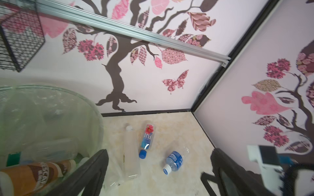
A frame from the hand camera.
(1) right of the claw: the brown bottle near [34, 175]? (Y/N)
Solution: N
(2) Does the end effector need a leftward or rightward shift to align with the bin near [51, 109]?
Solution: left
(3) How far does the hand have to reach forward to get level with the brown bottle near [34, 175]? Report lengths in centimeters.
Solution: About 6.5 centimeters along the axis.
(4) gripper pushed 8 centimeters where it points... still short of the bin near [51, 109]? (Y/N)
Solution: Y
